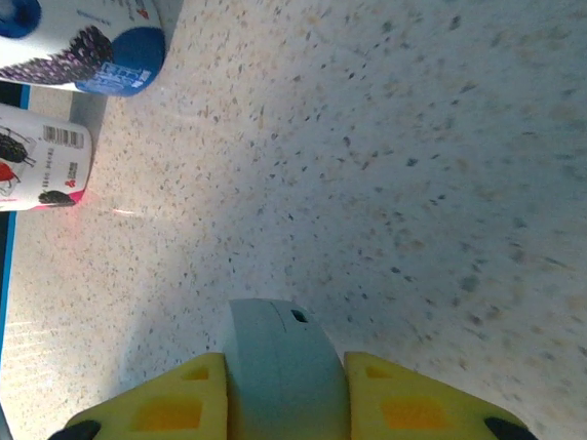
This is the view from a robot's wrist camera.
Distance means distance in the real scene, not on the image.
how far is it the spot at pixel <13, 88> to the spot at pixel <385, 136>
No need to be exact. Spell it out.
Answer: Four hundred ninety-eight millimetres
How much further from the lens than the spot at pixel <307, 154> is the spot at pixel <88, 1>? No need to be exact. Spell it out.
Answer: Thirty-six millimetres
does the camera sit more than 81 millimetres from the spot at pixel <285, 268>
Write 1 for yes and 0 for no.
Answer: 1
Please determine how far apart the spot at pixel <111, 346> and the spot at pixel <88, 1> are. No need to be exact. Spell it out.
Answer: Two hundred two millimetres
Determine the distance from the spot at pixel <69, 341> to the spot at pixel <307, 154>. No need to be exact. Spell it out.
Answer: Two hundred seventy-four millimetres
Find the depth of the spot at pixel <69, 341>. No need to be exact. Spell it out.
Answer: Three hundred thirteen millimetres
